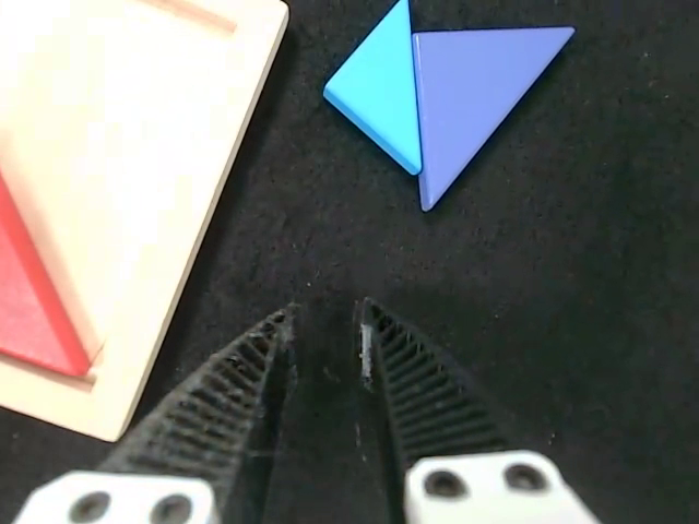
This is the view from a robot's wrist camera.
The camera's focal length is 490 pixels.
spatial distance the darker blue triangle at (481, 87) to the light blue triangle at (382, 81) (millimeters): 29
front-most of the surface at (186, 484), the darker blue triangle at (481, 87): surface at (186, 484)
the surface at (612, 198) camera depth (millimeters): 155
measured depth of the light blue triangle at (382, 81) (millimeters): 138
